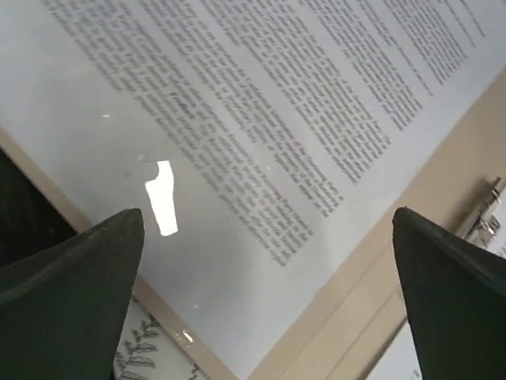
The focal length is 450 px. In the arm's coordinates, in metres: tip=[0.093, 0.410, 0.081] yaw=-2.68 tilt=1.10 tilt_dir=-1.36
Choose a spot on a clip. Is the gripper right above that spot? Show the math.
Clip: pixel (487, 209)
Spot straight below the gripper: (205, 225)
Offset right in the image ≈ 0.186 m
Offset up in the image ≈ 0.015 m
Image right, in the arm's axes = (cos(yaw), sin(yaw)) = (cos(-2.68), sin(-2.68)) = (-0.895, -0.445)
Image up, in the arm's axes = (-sin(yaw), cos(yaw)) = (0.445, -0.895)
Move = offset right × image right + offset up × image up = 0.186 × (-0.895, -0.445) + 0.015 × (0.445, -0.895) = (-0.160, -0.096) m
Goal = tip + move = (0.093, 0.410) + (-0.160, -0.096) = (-0.067, 0.314) m
Length of the move = √((-0.160)² + (-0.096)²) = 0.187 m
Lined up (within 0.02 m)? 0.187 ≥ 0.02, so no
